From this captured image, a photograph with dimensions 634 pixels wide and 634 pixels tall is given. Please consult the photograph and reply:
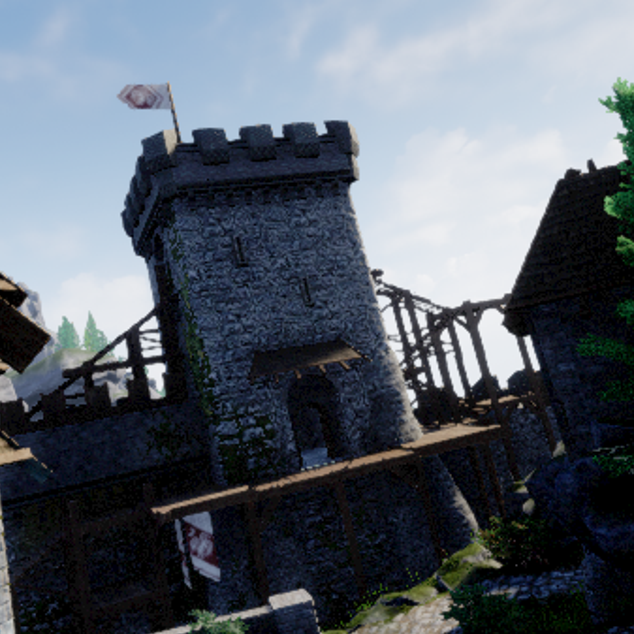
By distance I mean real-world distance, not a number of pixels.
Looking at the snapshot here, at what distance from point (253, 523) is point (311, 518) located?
4.07m

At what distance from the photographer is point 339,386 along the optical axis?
30301mm

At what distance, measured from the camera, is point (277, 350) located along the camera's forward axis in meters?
29.4

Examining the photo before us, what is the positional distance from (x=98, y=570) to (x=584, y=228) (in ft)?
76.6

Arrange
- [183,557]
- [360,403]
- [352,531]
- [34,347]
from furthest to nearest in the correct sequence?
1. [360,403]
2. [352,531]
3. [183,557]
4. [34,347]

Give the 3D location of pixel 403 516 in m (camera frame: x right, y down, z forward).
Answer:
(3.67, 9.09, 29.61)

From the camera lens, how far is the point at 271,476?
2814 cm

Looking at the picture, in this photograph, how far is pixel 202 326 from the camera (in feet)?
92.3

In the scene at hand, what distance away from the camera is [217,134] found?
29.3 metres

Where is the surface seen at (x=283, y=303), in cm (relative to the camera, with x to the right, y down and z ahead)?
(-188, -73, 3002)

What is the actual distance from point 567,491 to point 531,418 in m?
27.2

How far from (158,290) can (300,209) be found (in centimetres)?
948

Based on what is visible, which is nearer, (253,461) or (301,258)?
(253,461)

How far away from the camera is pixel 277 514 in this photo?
27.4m

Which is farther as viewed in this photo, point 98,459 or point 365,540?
point 365,540

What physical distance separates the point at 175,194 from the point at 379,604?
62.8ft

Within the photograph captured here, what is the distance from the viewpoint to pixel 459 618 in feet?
51.9

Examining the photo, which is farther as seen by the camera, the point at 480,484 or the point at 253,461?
the point at 480,484

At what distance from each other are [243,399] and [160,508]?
258 inches

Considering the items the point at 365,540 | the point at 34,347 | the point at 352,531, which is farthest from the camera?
the point at 365,540

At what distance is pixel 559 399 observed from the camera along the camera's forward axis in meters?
16.2

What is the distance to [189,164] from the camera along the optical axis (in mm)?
28880

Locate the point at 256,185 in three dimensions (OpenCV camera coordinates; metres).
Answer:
(-3.23, -6.78, 30.26)
